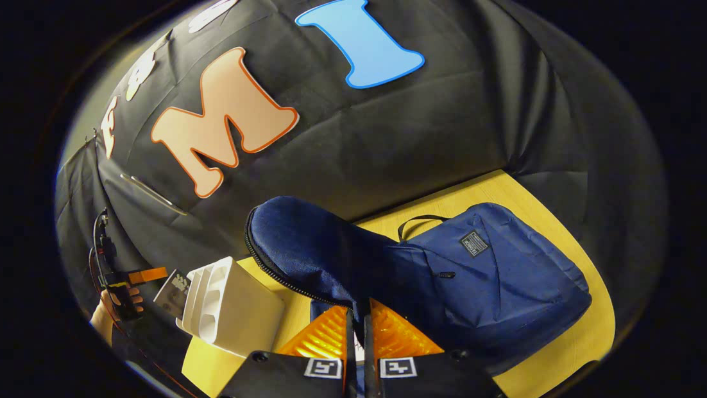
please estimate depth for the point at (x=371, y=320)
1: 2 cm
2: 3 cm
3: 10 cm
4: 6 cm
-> 3
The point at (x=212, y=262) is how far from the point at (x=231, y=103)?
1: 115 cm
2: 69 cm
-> 2
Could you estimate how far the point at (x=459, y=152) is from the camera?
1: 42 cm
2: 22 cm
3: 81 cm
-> 1
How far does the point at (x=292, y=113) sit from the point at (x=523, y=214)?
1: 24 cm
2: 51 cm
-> 2
